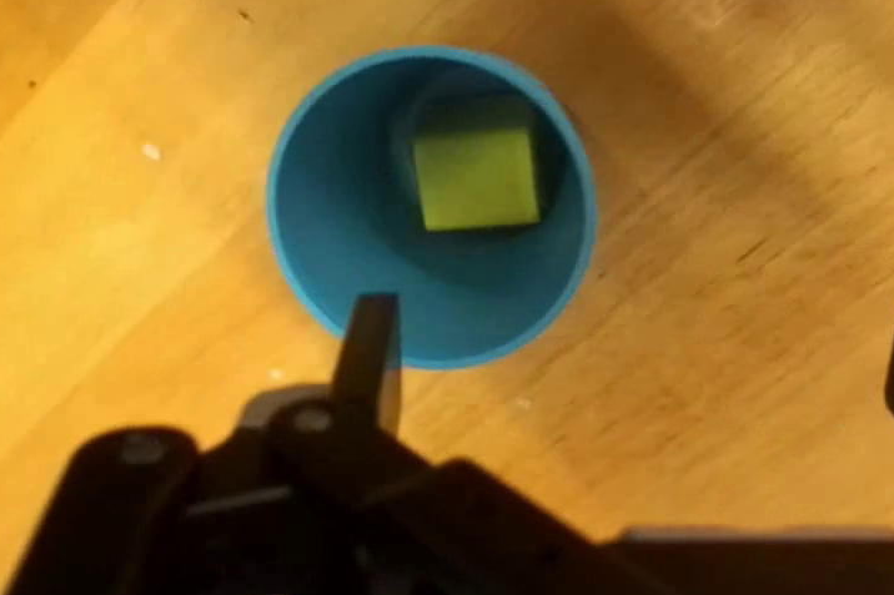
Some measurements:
Give your best guess for how wide the yellow block is. I need it in centimetres. Answer: Approx. 3.5 cm
